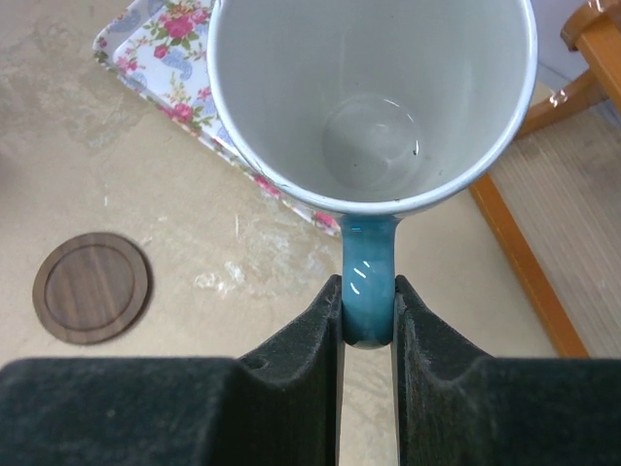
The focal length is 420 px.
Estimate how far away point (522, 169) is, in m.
0.384
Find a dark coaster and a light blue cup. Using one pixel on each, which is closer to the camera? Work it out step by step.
Dark coaster: pixel (91, 287), depth ~ 33.4 cm
Light blue cup: pixel (372, 89), depth ~ 16.3 cm
Compare the depths: 16.3 < 33.4
Closer: light blue cup
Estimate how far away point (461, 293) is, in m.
0.357
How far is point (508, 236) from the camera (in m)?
0.346
